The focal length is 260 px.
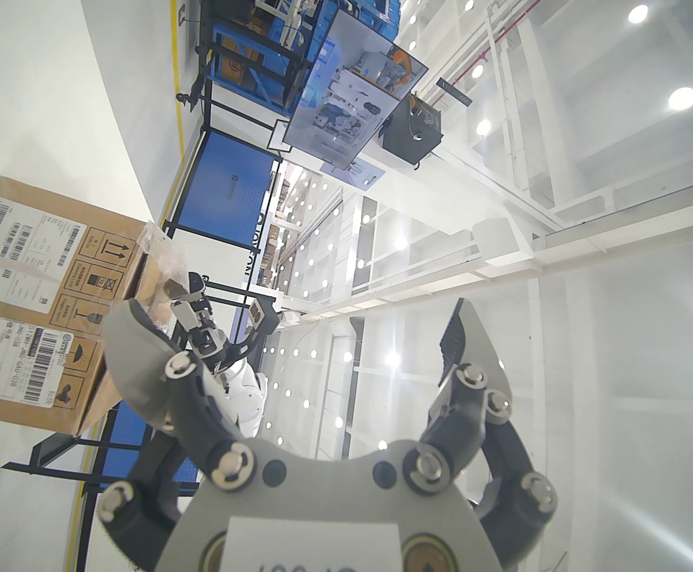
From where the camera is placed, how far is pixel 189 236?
10.567 feet

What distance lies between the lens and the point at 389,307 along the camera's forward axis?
6.45 metres

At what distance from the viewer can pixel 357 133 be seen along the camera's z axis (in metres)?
2.73

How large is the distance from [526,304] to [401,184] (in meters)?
4.36

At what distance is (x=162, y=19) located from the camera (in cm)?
152.2

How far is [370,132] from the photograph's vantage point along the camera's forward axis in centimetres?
268.1

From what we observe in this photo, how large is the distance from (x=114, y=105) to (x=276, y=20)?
1863 millimetres

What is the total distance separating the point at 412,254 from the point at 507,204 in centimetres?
207.9

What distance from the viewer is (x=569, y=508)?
361.2cm

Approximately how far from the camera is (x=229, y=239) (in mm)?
3413

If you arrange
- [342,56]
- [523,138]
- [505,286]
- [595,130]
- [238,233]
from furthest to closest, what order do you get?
[505,286], [523,138], [595,130], [238,233], [342,56]

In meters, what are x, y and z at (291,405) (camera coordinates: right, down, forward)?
(-0.991, 2.821, 6.348)

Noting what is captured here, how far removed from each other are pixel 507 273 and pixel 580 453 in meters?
3.65

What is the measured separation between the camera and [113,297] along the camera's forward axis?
0.873 feet

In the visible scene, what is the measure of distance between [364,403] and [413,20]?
8281 mm

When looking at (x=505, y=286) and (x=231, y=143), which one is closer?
(x=231, y=143)

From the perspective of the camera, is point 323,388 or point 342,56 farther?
point 323,388

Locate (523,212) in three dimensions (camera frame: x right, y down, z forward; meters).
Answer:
(3.803, -1.556, 4.955)

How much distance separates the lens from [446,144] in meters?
4.16

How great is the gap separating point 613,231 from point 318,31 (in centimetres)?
545.9

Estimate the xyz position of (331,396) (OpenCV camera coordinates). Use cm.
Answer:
(-0.3, 246.0, 600.3)

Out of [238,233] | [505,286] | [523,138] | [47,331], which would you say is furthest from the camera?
[505,286]

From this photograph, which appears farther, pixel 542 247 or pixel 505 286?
pixel 505 286
